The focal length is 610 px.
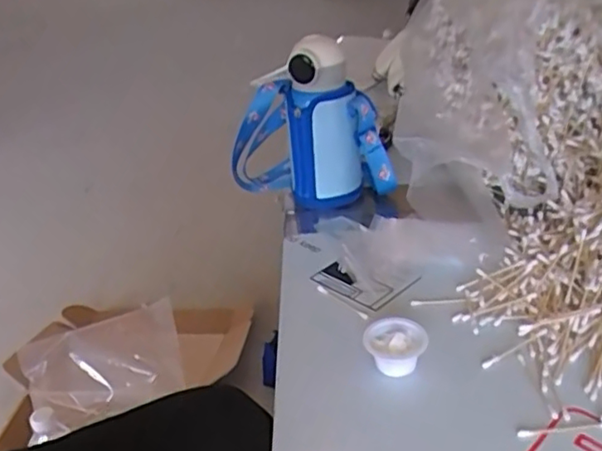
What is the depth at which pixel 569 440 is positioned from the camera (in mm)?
458

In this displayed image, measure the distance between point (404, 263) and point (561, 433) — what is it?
0.821 feet

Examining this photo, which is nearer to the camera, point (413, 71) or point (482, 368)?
point (482, 368)

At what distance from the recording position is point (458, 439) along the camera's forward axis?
0.468 m

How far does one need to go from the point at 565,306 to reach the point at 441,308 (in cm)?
11.2

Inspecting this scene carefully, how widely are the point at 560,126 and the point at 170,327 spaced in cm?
77.1

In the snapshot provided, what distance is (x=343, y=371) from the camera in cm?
53.9

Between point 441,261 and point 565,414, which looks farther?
point 441,261

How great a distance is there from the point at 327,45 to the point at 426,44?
0.178 m

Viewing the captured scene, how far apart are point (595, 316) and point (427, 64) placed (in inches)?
16.62

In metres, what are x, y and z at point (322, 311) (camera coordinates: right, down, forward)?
(0.021, 0.086, 0.618)

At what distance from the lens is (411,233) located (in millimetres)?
699

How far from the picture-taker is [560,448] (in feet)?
1.488

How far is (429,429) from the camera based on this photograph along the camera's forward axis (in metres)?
0.480

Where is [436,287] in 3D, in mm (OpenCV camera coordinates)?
(139, 63, 630)

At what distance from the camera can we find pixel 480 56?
28.59 inches

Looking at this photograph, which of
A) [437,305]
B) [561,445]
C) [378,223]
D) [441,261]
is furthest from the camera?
[378,223]

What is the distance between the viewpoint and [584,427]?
0.464 meters

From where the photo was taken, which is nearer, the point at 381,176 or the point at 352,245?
the point at 352,245

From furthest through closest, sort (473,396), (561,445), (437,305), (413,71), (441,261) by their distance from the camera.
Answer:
(413,71) → (441,261) → (437,305) → (473,396) → (561,445)

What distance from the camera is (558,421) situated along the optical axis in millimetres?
473

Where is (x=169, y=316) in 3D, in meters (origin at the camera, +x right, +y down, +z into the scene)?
(-0.250, 0.173, 1.169)
